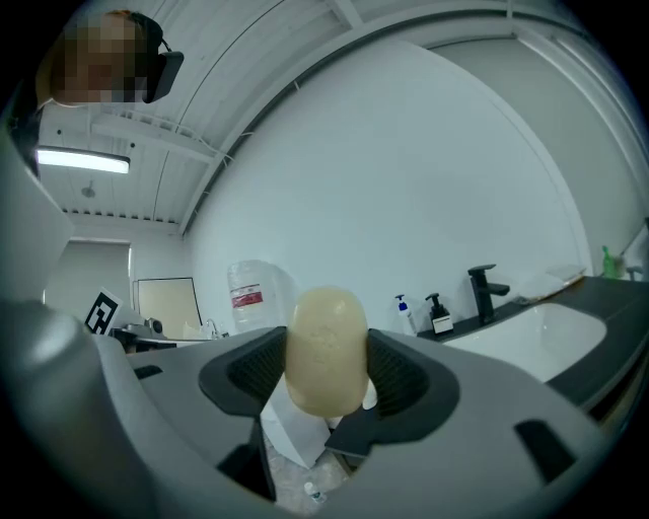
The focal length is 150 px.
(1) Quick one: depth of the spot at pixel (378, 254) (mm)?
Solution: It's 609 mm away.
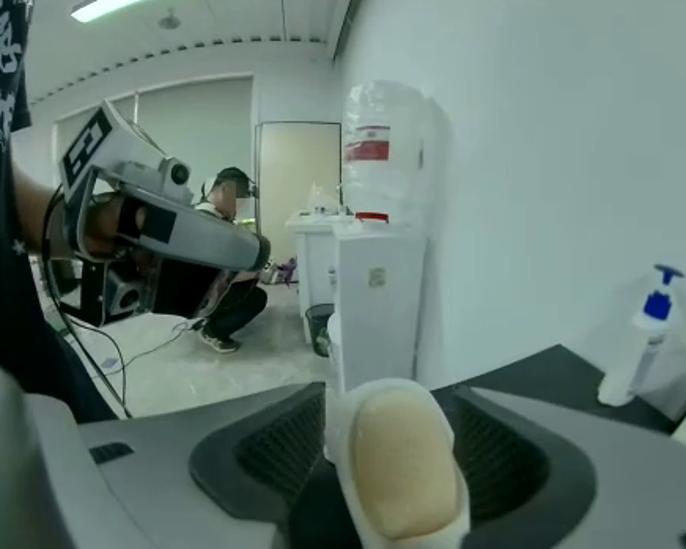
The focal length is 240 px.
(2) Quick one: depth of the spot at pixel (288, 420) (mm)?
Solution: It's 73 mm away.
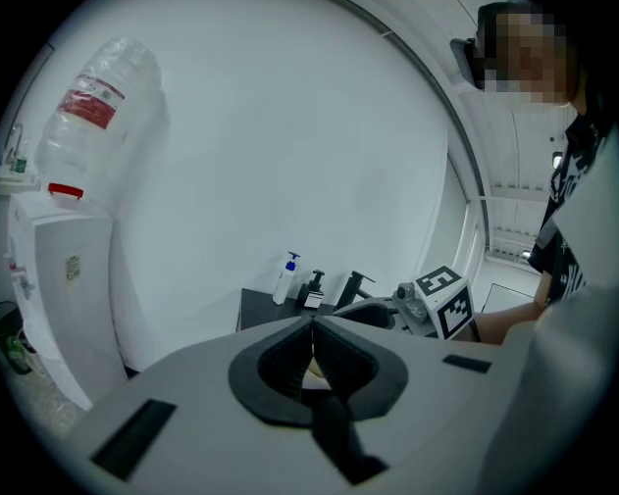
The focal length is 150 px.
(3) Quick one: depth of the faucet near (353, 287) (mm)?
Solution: It's 570 mm away.
